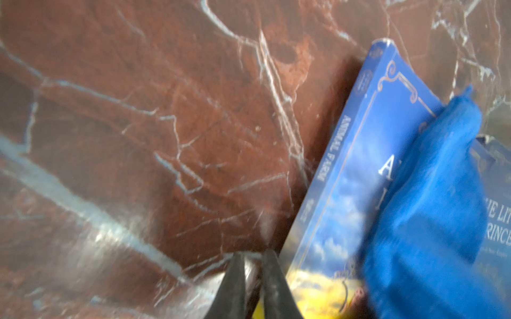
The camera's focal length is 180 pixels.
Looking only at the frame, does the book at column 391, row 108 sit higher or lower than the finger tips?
higher
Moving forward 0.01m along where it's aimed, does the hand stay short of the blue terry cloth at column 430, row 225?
yes
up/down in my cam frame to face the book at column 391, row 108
up
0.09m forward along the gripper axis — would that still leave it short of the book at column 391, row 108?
no
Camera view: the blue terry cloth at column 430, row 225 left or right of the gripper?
right
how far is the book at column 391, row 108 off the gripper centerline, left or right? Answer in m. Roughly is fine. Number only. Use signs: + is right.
0.08
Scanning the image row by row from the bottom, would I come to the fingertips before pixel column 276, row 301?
no
